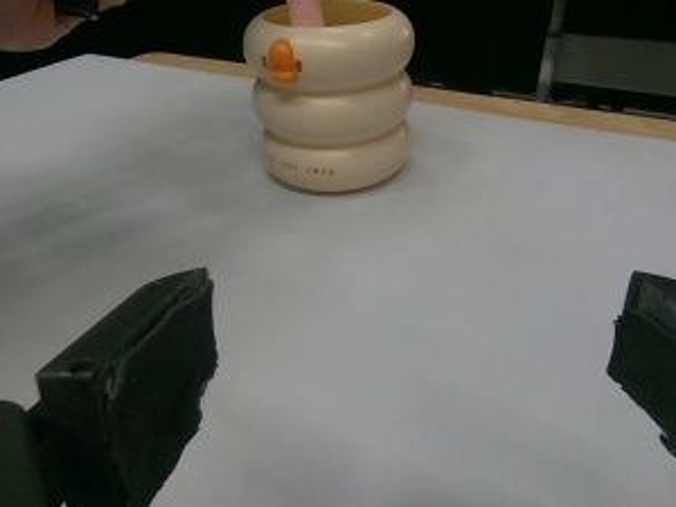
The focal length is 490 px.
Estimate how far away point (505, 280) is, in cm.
24.5
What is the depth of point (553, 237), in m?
0.27
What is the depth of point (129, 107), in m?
0.46
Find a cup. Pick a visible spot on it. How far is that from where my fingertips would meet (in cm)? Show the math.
Where the fingertips would meet: pixel (403, 298), depth ≈ 11.2 cm
Cup: pixel (334, 84), depth ≈ 27.0 cm
Forward = object depth - fingertip depth = 27.0 - 11.2 = 15.8 cm
Right of the fingertips ≈ -2.5 cm
Down from the fingertips ≈ -10.9 cm
Distance = √(forward² + right² + down²) = √(15.8² + (-2.5)² + (-10.9)²) = 19.4 cm
